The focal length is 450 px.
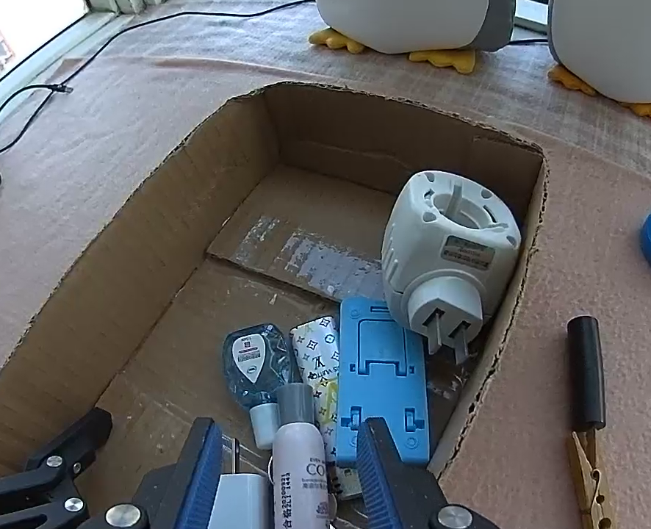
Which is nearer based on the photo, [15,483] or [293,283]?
[15,483]

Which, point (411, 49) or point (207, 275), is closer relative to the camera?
point (207, 275)

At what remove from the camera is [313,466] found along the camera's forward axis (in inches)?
6.03

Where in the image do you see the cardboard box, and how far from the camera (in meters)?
(110,245), 0.195 meters

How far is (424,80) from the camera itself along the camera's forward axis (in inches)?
13.16

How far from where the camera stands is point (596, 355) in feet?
0.578

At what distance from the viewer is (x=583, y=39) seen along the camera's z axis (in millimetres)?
278

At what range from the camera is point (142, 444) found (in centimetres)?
18.6

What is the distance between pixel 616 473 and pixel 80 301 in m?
0.256

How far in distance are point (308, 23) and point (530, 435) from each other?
42.2 cm

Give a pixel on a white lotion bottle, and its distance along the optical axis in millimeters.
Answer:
[301, 502], 144 millimeters

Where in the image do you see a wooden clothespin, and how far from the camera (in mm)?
(595, 480), 148 mm

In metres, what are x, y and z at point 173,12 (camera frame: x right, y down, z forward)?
(-0.192, -0.343, 0.517)

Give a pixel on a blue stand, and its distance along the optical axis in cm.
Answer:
(382, 384), 17.7 cm

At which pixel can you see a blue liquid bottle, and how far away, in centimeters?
[261,362], 18.9 centimeters

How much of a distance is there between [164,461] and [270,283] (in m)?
0.103

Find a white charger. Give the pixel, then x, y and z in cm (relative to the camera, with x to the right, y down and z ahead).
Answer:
[239,527], at (-3.0, 9.3, 14.0)

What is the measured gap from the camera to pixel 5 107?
0.440 metres

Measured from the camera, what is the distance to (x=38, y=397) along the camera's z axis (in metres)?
0.172

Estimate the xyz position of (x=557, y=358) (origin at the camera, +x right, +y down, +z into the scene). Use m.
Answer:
(0.110, 0.041, 0.192)

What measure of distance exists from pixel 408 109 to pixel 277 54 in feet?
0.757

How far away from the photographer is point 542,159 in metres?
0.180

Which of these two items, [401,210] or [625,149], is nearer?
[401,210]
